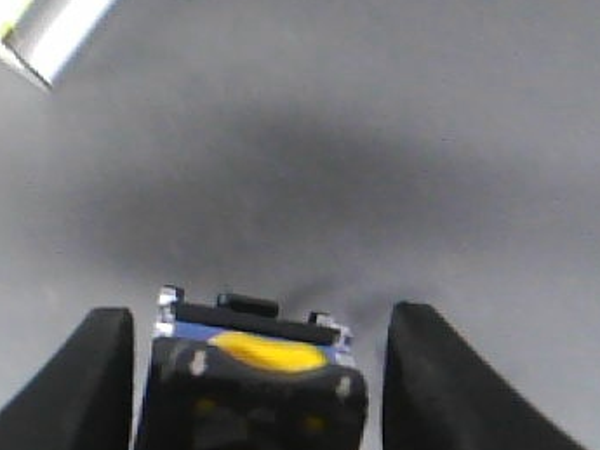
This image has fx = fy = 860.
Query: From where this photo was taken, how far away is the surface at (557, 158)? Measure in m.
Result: Roughly 0.266 m.
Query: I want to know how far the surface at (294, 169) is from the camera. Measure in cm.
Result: I'd say 26.4 cm.
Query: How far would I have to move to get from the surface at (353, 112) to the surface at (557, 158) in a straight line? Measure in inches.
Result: That's roughly 2.5 in.
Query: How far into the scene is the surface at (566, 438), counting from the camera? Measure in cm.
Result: The surface at (566, 438) sits about 8.9 cm away.
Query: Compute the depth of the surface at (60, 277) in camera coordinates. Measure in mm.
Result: The depth is 256 mm.
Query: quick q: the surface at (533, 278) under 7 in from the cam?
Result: no
